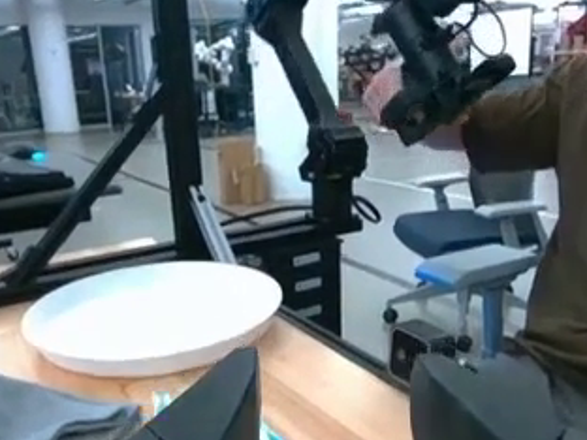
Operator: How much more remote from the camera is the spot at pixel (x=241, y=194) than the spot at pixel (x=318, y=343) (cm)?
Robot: 352.5 centimeters.
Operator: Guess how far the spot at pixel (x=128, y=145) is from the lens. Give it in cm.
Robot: 75.9 centimeters.
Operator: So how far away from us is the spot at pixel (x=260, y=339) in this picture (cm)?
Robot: 57.7 centimeters.
